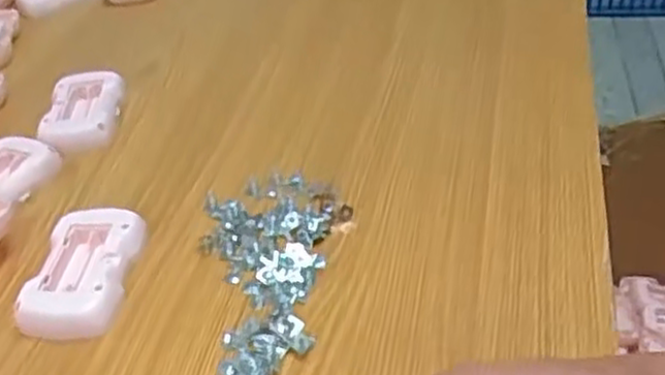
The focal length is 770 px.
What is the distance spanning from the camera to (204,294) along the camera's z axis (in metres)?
0.421

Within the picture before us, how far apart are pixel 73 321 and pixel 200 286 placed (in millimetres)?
70

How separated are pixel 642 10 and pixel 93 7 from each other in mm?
1794

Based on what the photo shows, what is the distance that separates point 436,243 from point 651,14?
1958 mm

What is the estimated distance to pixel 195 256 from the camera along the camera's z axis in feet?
1.451

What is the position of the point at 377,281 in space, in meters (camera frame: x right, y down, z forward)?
(0.024, 0.050, 0.412)

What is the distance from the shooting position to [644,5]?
2101mm

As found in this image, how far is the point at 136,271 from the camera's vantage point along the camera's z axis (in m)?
0.433

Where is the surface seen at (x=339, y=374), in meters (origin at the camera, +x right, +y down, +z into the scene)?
(0.003, 0.089, 0.369)

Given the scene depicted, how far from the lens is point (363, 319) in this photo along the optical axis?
0.393m

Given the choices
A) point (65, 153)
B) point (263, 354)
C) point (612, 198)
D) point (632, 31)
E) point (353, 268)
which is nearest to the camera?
point (263, 354)

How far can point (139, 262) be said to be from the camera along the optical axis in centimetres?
43.7

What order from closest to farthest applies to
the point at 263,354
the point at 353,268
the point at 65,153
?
1. the point at 263,354
2. the point at 353,268
3. the point at 65,153

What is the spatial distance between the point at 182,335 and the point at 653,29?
1.998 meters

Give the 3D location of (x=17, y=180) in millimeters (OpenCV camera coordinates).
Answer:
(-206, -5, 497)

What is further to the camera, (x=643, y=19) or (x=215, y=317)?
(x=643, y=19)

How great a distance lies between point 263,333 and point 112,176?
0.196m

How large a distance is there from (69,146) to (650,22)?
1941 millimetres

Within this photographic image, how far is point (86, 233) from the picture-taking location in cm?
44.7

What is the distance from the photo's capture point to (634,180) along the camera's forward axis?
1109 mm

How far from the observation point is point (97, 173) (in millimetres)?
526

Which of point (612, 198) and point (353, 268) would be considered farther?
point (612, 198)

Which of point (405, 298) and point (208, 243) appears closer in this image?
point (405, 298)
